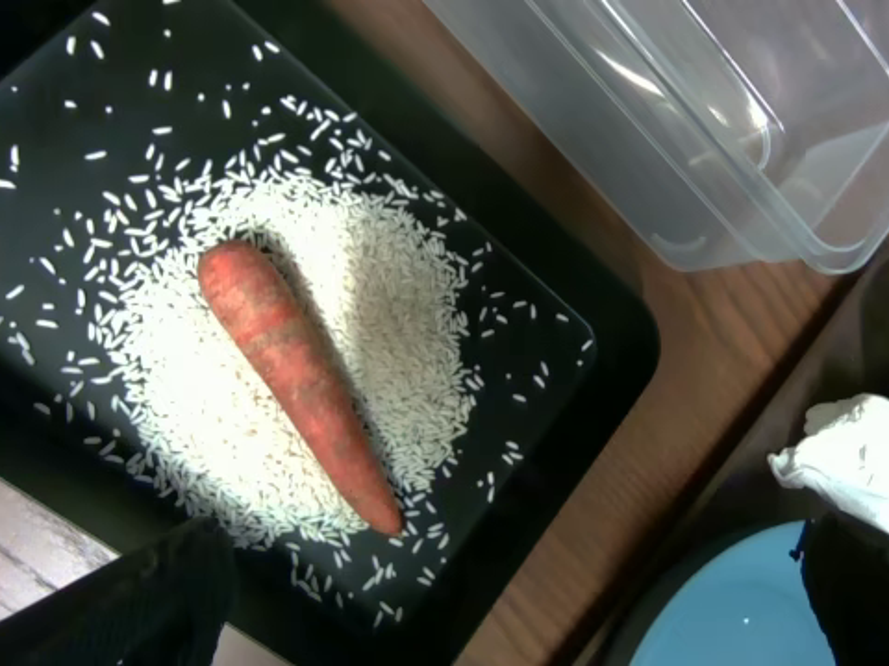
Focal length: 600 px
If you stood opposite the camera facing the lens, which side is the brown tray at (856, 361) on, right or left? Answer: left
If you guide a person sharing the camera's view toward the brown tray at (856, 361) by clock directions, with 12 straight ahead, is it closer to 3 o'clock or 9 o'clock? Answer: 3 o'clock
